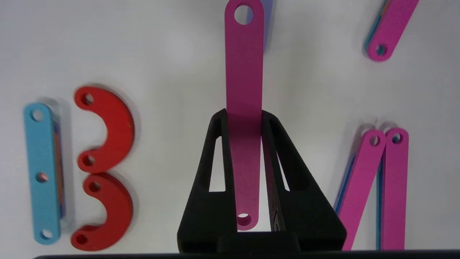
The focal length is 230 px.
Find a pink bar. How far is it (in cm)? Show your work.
Position in the image: (244, 90)
Edge pixels: (227, 115), (261, 115)
Apparent size = 261 - 227 = 34 px
Actual size ≈ 1.8 cm
Depth = focal length * actual size / apparent size = 230 * 1.8 / 34 = 12.2 cm
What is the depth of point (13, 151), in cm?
19.2
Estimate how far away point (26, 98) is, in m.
0.187
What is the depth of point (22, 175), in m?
0.195
